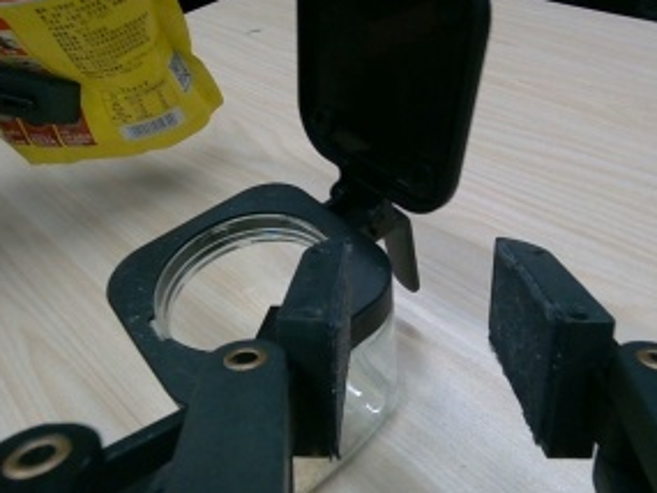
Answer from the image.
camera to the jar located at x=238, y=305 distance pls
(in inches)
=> 10.2 in
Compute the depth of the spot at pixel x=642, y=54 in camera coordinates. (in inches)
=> 15.5 in
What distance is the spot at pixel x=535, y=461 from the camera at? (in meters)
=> 0.182 m
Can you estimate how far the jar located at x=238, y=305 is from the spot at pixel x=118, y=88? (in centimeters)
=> 12.5 cm
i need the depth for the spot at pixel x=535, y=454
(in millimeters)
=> 184 mm
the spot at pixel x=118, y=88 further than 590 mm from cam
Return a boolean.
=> false
